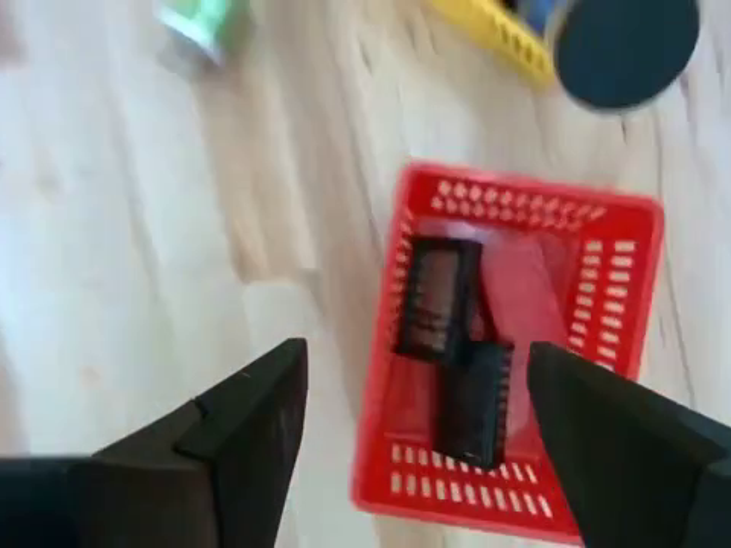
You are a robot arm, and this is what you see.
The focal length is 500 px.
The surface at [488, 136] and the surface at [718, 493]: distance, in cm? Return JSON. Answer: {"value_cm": 23.3}
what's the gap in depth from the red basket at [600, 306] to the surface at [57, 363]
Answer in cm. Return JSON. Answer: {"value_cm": 3.8}
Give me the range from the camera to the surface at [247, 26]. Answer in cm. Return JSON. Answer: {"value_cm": 26.6}
